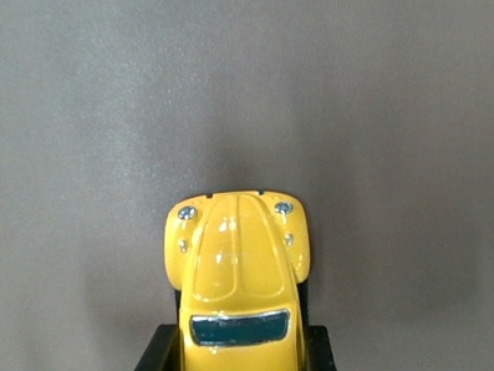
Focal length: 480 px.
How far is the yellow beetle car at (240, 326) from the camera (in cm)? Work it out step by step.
Physical span ≈ 3.7 cm
Endpoints: (179, 326), (302, 326)
Span in the image = 302 − 179 = 123 px
Distance from the camera = focal length × physical span ÷ span in the image = 480 × 3.7 ÷ 123 = 14.4 cm
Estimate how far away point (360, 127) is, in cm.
17.2
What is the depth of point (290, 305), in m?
0.144
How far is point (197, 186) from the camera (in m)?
0.171
